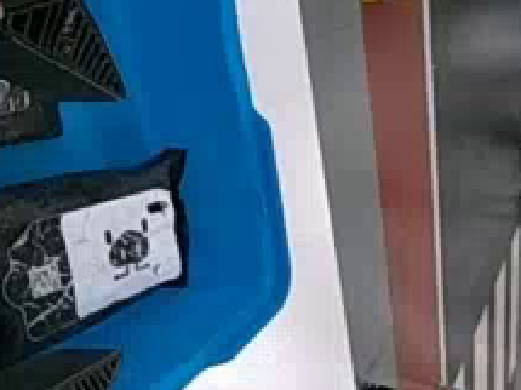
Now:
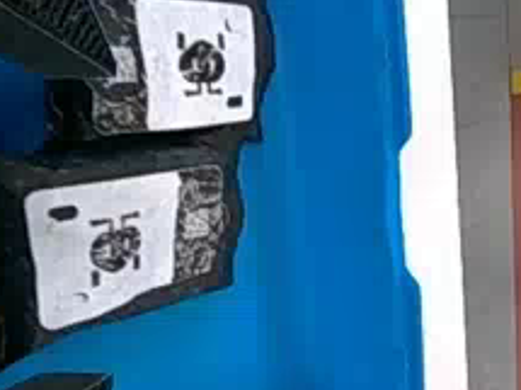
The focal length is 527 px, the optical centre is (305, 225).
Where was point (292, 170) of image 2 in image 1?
[121, 9]
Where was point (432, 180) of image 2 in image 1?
[281, 41]
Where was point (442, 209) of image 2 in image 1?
[294, 73]
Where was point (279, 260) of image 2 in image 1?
[121, 112]
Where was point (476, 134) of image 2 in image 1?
[330, 44]
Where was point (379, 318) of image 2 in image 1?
[236, 161]
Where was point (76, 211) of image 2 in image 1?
moved
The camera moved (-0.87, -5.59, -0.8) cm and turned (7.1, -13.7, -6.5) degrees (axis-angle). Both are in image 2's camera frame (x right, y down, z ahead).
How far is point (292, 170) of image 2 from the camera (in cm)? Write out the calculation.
Match in image 1: (121, 9)
Lens distortion: small
Corrected for the turn = (121, 9) rotated by (-7.1, 13.7, 6.5) degrees = (278, 79)
Shift in y = 79 − 170 = -91 px
Pixels from centre = 79 − 225 = -146 px
Depth = (focal length × move down − pixels from centre × move ahead) ÷ shift = (527 × (-5.59) − (-146) × (-0.8)) ÷ (-91) = (-2945.93 − 116.8) ÷ (-91) = -3062.73 ÷ (-91) = 33.7 cm
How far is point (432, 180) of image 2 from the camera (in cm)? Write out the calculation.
Match in image 1: (281, 41)
Lens distortion: small
Corrected for the turn = (281, 41) rotated by (-7.1, 13.7, 6.5) degrees = (424, 114)
Shift in y = 114 − 180 = -66 px
Pixels from centre = 114 − 225 = -111 px
Depth = (focal length × move down − pixels from centre × move ahead) ÷ shift = (527 × (-5.59) − (-111) × (-0.8)) ÷ (-66) = (-2945.93 − 88.8) ÷ (-66) = -3034.73 ÷ (-66) = 46.0 cm
